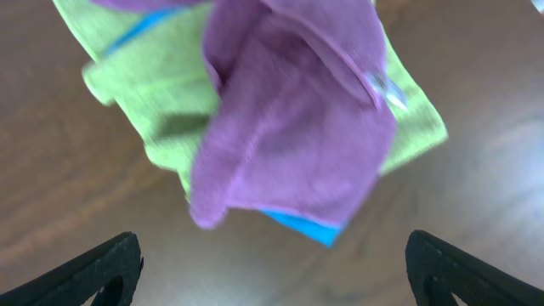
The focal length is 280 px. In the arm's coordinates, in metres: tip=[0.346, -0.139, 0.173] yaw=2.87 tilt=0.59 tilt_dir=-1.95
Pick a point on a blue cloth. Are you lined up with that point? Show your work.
Blue cloth: pixel (324, 234)
Going straight down, the gripper lands at: (256, 216)
Gap right in the picture ~ 0.066 m
Gap up in the picture ~ -0.016 m
Picture right, in the arm's axes = (cos(yaw), sin(yaw)) = (cos(2.87), sin(2.87)) = (-0.963, 0.268)
Picture up, in the arm's axes = (-sin(yaw), cos(yaw)) = (-0.268, -0.963)
Move = gap right * picture right + gap up * picture up = 0.066 * (-0.963, 0.268) + (-0.016) * (-0.268, -0.963) = (-0.059, 0.033) m
New position = tip + move = (0.346, -0.139) + (-0.059, 0.033) = (0.287, -0.106) m
Length of the move = sqrt((-0.059)**2 + 0.033**2) = 0.068 m
Lined up (within 0.02 m)? 0.068 >= 0.02, so no
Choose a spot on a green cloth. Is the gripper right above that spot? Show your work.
Green cloth: pixel (150, 76)
Going straight down, the gripper lands at: (256, 216)
Gap right in the picture ~ -0.099 m
Gap up in the picture ~ 0.125 m
Picture right, in the arm's axes = (cos(yaw), sin(yaw)) = (cos(2.87), sin(2.87)) = (-0.963, 0.268)
Picture up, in the arm's axes = (-sin(yaw), cos(yaw)) = (-0.268, -0.963)
Move = gap right * picture right + gap up * picture up = -0.099 * (-0.963, 0.268) + 0.125 * (-0.268, -0.963) = (0.062, -0.147) m
New position = tip + move = (0.346, -0.139) + (0.062, -0.147) = (0.408, -0.286) m
Length of the move = sqrt(0.062**2 + (-0.147)**2) = 0.160 m
Lined up (within 0.02 m)? 0.160 >= 0.02, so no
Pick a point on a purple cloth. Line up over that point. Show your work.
Purple cloth: pixel (297, 140)
Going straight down, the gripper lands at: (256, 216)
Gap right in the picture ~ 0.032 m
Gap up in the picture ~ 0.067 m
Picture right, in the arm's axes = (cos(yaw), sin(yaw)) = (cos(2.87), sin(2.87)) = (-0.963, 0.268)
Picture up, in the arm's axes = (-sin(yaw), cos(yaw)) = (-0.268, -0.963)
Move = gap right * picture right + gap up * picture up = 0.032 * (-0.963, 0.268) + 0.067 * (-0.268, -0.963) = (-0.049, -0.056) m
New position = tip + move = (0.346, -0.139) + (-0.049, -0.056) = (0.297, -0.195) m
Length of the move = sqrt((-0.049)**2 + (-0.056)**2) = 0.074 m
Lined up before the move (within 0.02 m)? 0.074 >= 0.02, so no
